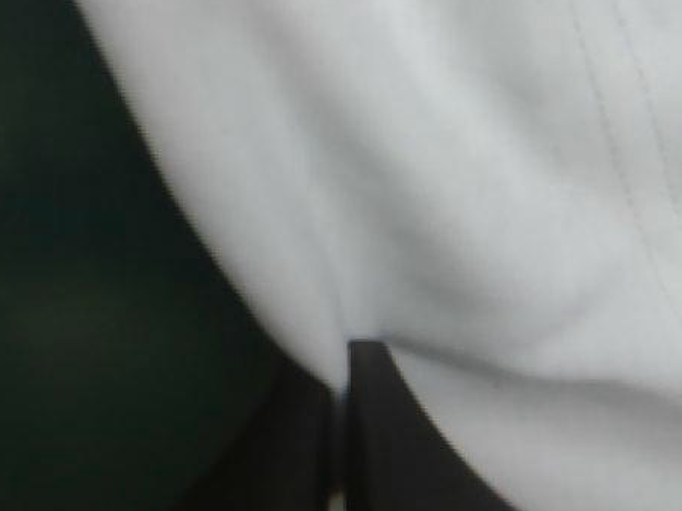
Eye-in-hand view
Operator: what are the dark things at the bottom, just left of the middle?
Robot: They look like the tips of the gripper's fingers.
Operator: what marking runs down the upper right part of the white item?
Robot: Two roughly parallel dotted lines that look like stitching.
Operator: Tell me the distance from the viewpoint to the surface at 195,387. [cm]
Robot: 12 centimeters.
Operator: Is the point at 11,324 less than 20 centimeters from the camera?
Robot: Yes.
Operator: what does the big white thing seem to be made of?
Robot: It seems to be made of soft fabric.
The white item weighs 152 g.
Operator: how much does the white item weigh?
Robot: The white item weighs 152 g.
